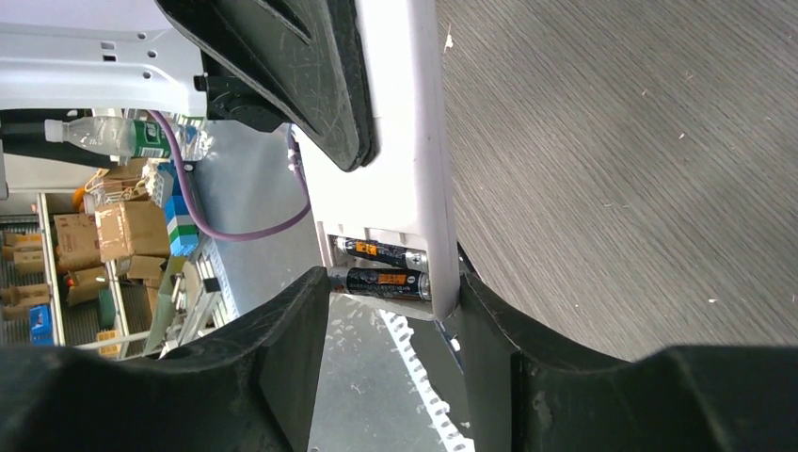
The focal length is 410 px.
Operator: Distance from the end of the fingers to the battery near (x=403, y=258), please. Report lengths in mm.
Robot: ~22 millimeters.
